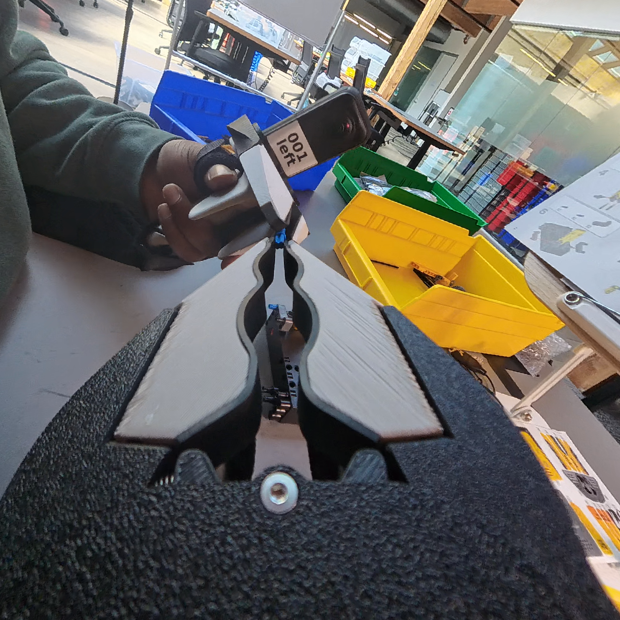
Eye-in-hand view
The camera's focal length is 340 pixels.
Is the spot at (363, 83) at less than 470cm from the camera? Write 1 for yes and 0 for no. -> 1
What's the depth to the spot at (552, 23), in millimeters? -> About 4229mm.
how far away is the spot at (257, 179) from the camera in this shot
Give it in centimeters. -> About 16.4cm.
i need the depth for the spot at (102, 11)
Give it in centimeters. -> About 365.5cm.
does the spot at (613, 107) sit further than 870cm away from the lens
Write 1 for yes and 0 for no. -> 0
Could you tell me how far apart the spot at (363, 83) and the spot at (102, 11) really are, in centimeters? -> About 354.8cm.
